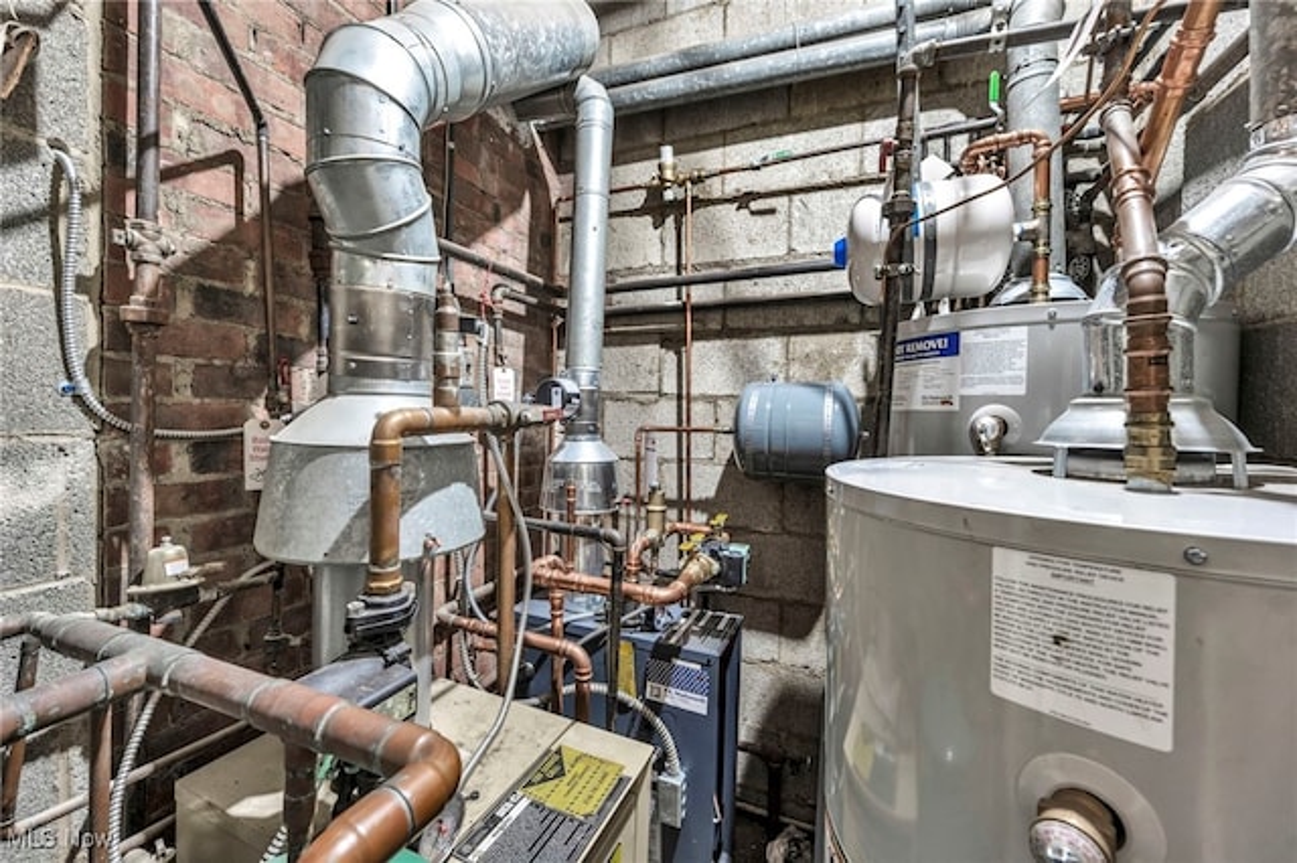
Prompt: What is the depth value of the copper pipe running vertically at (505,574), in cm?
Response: around 133.2 cm

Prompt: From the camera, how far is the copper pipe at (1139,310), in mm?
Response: around 768 mm

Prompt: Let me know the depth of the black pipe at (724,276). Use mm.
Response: around 1991 mm

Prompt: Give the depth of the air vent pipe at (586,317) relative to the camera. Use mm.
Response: around 1826 mm

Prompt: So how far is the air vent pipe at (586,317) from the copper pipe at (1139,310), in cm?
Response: around 132.6 cm

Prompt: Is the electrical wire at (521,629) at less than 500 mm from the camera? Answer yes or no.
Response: no

